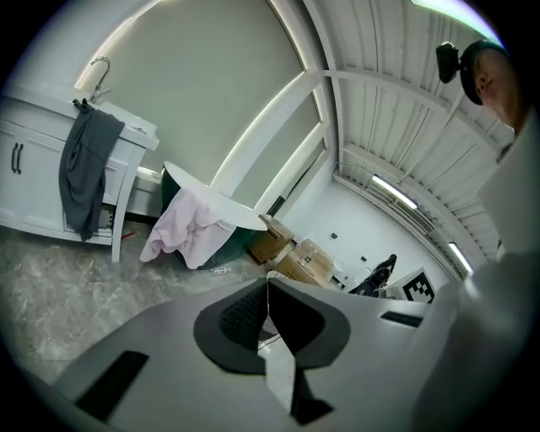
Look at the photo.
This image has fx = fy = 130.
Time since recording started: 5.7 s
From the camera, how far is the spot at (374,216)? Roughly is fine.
approx. 10 ft
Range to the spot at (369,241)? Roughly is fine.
approx. 10 ft
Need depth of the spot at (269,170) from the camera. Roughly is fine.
approx. 6 ft
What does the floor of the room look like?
The floor is grey with a mottled, stone-like pattern.
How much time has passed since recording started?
5.7 seconds
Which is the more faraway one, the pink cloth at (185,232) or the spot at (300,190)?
the spot at (300,190)
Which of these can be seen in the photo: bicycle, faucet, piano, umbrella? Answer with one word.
Faucet
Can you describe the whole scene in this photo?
A wide-angle camera looks past a gripper into a bright room with a sink cabinet and a tub that each have fabric draped over the edge. Cardboard boxes are stacked further back under a ribbed white ceiling with strip lights. Part of a person's head shows in the upper right.
